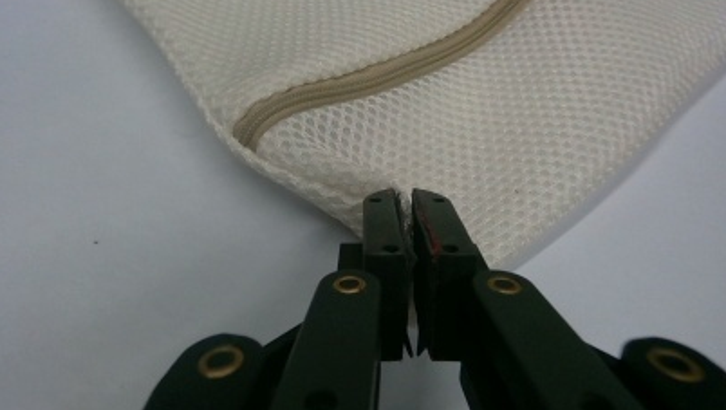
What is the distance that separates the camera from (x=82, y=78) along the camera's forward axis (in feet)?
0.48

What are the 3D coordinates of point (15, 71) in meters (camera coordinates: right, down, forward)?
(-0.127, -0.049, 0.142)

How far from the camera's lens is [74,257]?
119mm

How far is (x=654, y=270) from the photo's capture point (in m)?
0.15

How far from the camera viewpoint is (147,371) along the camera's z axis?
0.356 ft

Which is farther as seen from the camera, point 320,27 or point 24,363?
point 320,27

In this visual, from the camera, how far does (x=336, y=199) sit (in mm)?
110

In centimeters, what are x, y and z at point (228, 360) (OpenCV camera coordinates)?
(-2.0, 2.3, 5.7)

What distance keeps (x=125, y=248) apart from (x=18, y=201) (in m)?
0.04

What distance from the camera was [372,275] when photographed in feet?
0.24

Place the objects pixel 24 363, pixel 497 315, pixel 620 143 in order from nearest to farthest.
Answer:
1. pixel 497 315
2. pixel 24 363
3. pixel 620 143

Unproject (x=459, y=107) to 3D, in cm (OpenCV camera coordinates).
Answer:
(3.7, -3.7, 14.8)

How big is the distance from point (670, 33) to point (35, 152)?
0.864 ft

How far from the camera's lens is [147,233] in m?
0.12

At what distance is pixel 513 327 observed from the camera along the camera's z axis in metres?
0.06

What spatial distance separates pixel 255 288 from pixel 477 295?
0.08 meters

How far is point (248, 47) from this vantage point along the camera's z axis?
0.456 ft

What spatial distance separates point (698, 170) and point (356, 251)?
0.548ft

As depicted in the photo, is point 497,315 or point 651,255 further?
point 651,255

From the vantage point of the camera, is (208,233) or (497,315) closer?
(497,315)

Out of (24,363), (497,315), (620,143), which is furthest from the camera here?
(620,143)

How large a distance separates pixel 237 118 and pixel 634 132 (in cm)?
14.6

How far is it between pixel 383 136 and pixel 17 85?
0.13m
